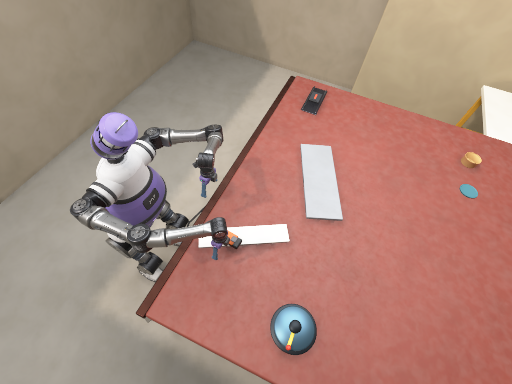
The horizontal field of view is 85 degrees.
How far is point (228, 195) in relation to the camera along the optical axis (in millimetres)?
1722

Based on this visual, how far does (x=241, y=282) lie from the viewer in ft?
4.687

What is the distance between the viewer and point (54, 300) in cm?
209.7

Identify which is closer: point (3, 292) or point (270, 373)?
point (270, 373)

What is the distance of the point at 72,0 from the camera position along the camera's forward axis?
7.980 feet

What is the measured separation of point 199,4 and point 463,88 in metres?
3.454

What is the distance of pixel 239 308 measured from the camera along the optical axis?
1357 mm

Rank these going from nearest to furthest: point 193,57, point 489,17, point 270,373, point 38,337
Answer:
point 270,373
point 38,337
point 489,17
point 193,57

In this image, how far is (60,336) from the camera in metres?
1.969

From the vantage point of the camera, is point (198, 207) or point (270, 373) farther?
point (198, 207)

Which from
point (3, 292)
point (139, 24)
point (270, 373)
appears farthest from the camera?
point (139, 24)

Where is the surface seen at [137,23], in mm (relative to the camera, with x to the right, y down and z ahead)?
(-1345, -1913, 3184)

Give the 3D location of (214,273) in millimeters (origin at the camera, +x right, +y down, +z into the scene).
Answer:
(-214, 420, 1445)

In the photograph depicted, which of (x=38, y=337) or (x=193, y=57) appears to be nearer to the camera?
(x=38, y=337)

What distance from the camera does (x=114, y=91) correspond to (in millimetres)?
3246

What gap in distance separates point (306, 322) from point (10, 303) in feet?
7.179

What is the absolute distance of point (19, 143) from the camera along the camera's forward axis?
8.109ft

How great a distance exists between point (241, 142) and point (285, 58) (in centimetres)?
162.9

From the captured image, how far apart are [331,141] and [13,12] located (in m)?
2.536

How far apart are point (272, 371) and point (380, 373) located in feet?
1.583

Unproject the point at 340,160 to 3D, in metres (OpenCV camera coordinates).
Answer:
(0.589, -0.220, 1.954)

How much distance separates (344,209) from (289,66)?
2.955 metres

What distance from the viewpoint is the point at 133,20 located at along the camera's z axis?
3116 mm
